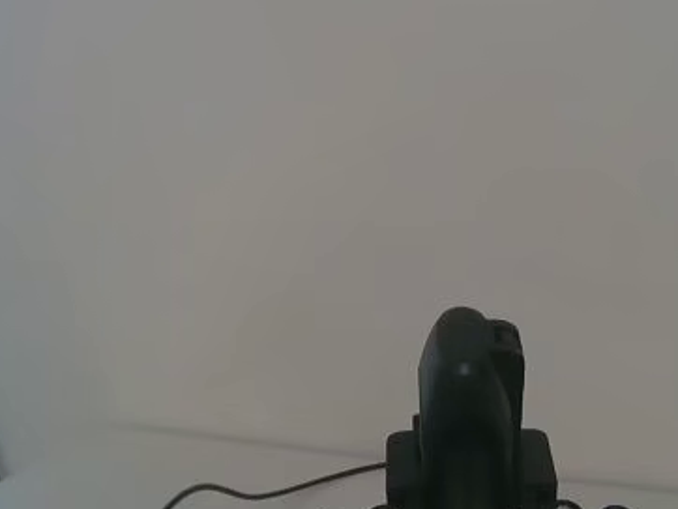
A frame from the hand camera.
[request] For this image, determine the depth of the surface at (538, 474). Give it in cm.
[reply] 15.2
[request] what is distance between the surface at (626, 98) and the surface at (499, 262)
Give it in cm.
[reply] 16.2
[request] Quick one: depth of the surface at (353, 186), in cm?
[reply] 62.7
[request] i need the depth for the surface at (280, 225)
Give it in cm.
[reply] 68.3
[request] Depth estimate for the surface at (392, 171), please. Give it in cm.
[reply] 60.2
[request] Is it the surface at (626, 98) or the surface at (499, 262) that's closer to the camera?
[reply] surface at (626, 98)
[request] how far apart the surface at (353, 186) and the surface at (538, 474)
Give it in cm.
[reply] 48.7
[request] More than 44 centimeters between the camera and the surface at (73, 305)? Yes or no?
[reply] Yes
